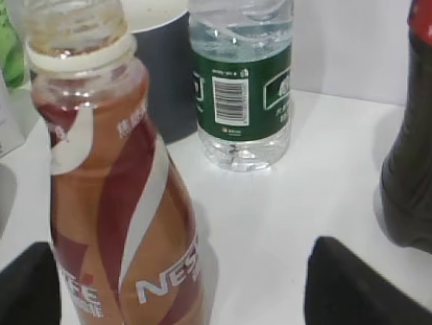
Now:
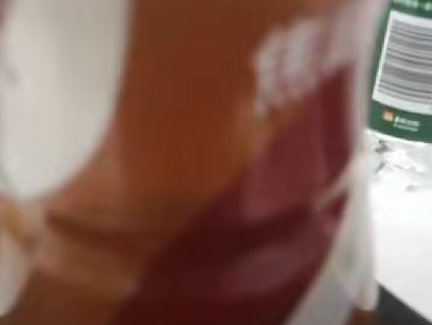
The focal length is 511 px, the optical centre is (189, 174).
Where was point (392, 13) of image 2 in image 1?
[213, 78]
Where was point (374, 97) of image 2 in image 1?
[216, 121]
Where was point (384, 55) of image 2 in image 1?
[215, 99]
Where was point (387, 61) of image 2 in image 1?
[218, 101]
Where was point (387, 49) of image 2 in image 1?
[216, 96]
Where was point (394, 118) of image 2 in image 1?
[228, 130]
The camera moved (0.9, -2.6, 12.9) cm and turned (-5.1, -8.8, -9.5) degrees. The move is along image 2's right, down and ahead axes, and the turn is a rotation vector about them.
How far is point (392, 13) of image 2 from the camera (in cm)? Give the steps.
Match in image 1: (213, 78)
Lens distortion: small
Corrected for the turn = (213, 78) rotated by (5.1, 8.8, 9.5) degrees = (314, 40)
Shift in x = 314 − 392 = -78 px
Pixels from centre = 314 − 189 = 125 px
Depth = (focal length × move right − pixels from centre × move ahead) / shift = (511 × 0.9 − 125 × 12.9) / (-78) = (459.9 − 1612.5) / (-78) = -1152.6 / (-78) = 14.8 cm
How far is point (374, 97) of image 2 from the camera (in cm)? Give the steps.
Match in image 1: (216, 121)
Lens distortion: small
Corrected for the turn = (216, 121) rotated by (5.1, 8.8, 9.5) degrees = (309, 85)
Shift in x = 309 − 374 = -65 px
Pixels from centre = 309 − 189 = 120 px
Depth = (focal length × move right − pixels from centre × move ahead) / shift = (511 × 0.9 − 120 × 12.9) / (-65) = (459.9 − 1548) / (-65) = -1088.1 / (-65) = 16.7 cm
